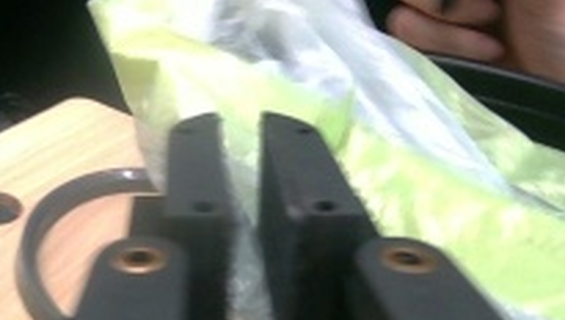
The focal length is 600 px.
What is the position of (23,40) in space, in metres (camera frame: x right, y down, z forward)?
(-0.701, -0.324, 1.519)

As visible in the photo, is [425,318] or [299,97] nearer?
[425,318]

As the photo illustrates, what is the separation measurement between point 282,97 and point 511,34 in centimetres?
20.1

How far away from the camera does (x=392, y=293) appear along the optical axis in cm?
6.9

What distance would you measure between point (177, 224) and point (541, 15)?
0.858 ft

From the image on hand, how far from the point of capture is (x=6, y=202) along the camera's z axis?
51.0 cm

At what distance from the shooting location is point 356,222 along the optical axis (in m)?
0.081

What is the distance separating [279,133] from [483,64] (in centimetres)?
19.4

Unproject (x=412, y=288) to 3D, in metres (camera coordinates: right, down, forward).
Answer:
(0.014, 0.014, 0.070)

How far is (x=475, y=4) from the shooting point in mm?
297

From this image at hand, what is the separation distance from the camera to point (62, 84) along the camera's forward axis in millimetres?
1543

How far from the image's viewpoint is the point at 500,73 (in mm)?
274

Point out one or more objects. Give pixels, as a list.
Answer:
- bag [428,197]

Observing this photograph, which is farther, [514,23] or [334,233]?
[514,23]

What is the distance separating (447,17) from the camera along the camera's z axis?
298 millimetres

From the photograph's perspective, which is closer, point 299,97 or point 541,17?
point 299,97

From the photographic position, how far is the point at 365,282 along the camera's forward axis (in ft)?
0.240

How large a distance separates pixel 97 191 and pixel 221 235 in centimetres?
50.5
